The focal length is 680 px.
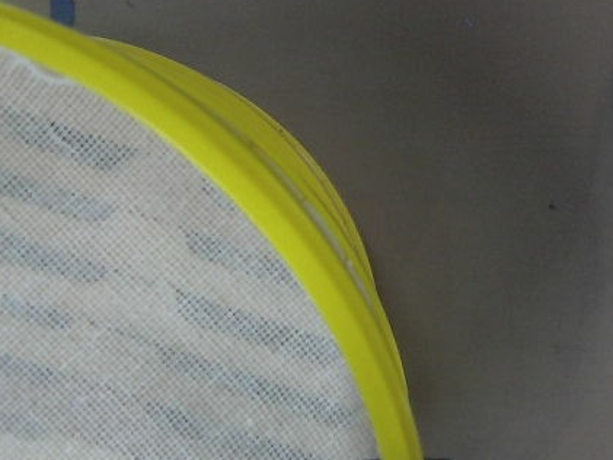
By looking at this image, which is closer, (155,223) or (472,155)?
(155,223)

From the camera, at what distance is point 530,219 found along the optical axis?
26.3cm

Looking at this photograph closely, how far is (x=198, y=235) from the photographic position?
0.165m

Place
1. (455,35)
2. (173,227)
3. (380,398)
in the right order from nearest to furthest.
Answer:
(380,398), (173,227), (455,35)

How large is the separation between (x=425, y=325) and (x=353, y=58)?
0.359 ft

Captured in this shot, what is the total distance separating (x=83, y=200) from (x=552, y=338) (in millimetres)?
188

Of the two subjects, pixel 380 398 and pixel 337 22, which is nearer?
pixel 380 398

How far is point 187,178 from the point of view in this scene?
161mm

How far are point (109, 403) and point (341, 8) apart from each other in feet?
0.559

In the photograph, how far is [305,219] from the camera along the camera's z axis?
130 millimetres

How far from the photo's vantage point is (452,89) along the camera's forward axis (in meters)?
0.262

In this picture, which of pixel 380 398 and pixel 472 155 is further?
pixel 472 155

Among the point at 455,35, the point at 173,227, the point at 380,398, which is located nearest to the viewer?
the point at 380,398

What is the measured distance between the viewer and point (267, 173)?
13.0cm

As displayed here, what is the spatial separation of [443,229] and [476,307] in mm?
35

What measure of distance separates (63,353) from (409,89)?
160 millimetres

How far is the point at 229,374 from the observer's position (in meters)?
0.166

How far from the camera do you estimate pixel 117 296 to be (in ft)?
0.556

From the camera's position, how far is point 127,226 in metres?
0.167

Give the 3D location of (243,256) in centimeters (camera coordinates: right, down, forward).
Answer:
(-1.5, 0.6, 16.2)

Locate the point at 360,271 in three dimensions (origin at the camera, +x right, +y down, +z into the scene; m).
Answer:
(0.012, 0.009, 0.145)

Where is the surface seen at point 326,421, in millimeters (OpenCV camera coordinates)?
(5, 45, 157)

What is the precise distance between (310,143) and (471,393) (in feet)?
0.396
